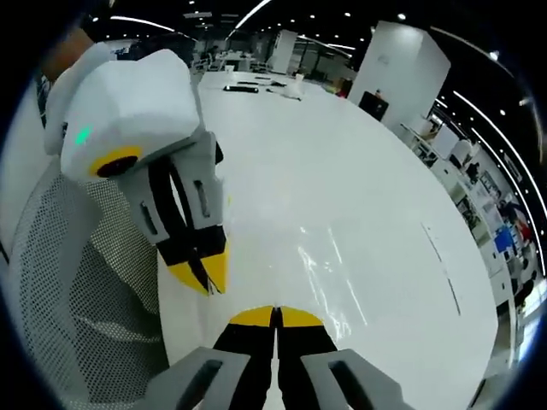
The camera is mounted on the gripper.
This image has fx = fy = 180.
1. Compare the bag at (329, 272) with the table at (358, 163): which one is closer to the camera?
bag
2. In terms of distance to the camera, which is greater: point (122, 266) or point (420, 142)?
point (420, 142)
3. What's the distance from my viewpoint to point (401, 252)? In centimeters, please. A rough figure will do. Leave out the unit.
29
